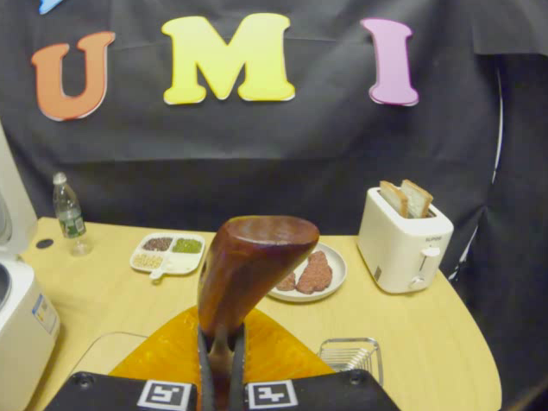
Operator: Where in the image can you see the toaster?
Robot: x=404, y=248
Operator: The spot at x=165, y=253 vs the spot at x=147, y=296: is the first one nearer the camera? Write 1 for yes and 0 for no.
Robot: 0
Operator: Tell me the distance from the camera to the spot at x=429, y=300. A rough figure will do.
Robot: ~46 centimetres
